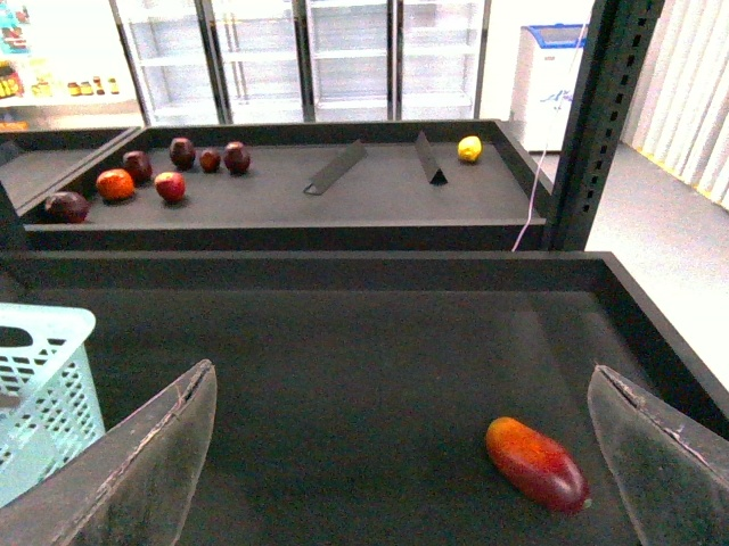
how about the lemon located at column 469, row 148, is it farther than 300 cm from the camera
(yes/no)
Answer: no
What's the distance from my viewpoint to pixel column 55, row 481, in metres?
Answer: I'd estimate 0.06 m.
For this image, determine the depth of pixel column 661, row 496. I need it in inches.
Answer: 3 in or so.
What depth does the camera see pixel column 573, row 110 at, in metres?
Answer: It's about 0.72 m away.
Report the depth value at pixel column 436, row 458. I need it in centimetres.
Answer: Estimated at 54 cm.
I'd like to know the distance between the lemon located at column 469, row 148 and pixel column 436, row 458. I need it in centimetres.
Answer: ~103 cm
